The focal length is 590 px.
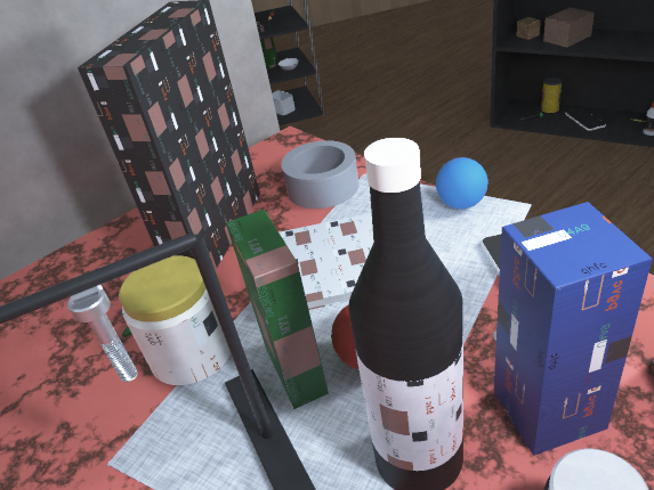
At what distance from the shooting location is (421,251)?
347 millimetres

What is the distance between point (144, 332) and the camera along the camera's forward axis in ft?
1.811

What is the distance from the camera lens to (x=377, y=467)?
0.498m

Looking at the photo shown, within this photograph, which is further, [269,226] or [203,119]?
[203,119]

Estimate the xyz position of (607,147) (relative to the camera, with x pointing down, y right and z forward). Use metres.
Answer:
(-0.341, 0.982, 1.993)

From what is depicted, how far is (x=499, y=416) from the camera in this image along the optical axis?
0.520 metres

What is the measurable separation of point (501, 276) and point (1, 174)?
671mm

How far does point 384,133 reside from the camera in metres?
2.294

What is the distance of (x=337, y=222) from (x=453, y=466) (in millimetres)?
371

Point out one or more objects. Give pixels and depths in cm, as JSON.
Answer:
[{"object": "box", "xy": [176, 125], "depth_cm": 64.0}, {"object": "jar", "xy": [174, 320], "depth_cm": 54.8}]

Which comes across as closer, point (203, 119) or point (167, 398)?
point (167, 398)

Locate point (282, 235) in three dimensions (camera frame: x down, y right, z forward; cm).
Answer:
(-1.2, -5.7, 75.6)

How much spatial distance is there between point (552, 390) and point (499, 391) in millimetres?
96

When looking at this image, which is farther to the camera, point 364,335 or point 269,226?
point 269,226

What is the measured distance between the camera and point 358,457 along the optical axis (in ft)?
1.674

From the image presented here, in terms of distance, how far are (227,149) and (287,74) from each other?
1732 mm

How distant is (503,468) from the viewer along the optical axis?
1.580 feet

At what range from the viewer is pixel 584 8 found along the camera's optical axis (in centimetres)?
200.3
